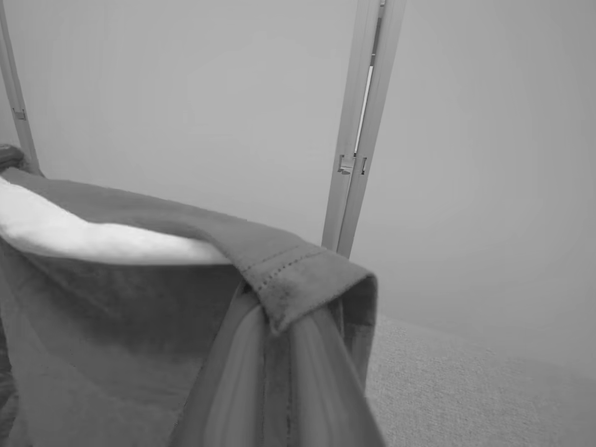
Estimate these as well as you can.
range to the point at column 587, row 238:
21.1 inches.
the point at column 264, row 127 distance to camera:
24.2 inches.
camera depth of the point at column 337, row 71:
21.3 inches.
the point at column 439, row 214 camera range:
23.3 inches.
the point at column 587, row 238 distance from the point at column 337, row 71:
19.8 inches.
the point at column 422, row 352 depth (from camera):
13.8 inches.
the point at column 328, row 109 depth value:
22.4 inches.
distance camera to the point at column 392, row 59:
20.4 inches.
